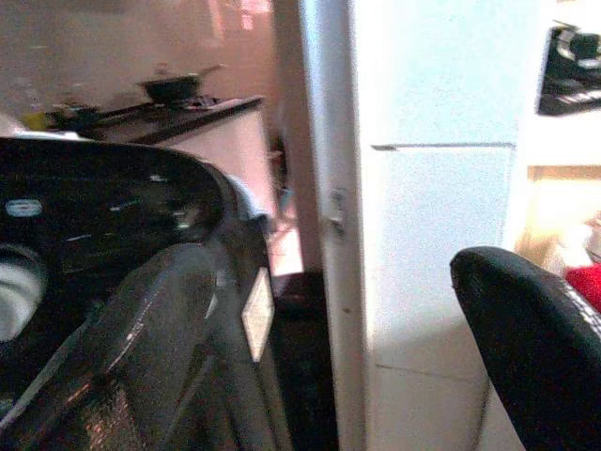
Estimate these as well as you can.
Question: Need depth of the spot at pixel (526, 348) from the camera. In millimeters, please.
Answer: 72 millimeters

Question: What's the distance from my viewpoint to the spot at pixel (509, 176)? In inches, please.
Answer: 13 inches

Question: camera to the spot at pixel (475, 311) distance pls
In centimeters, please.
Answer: 9 centimeters

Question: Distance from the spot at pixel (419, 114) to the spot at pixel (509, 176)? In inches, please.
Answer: 4 inches

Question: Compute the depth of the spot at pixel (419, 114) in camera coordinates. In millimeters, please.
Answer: 330 millimeters

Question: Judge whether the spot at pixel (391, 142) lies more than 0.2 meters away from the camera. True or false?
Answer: true

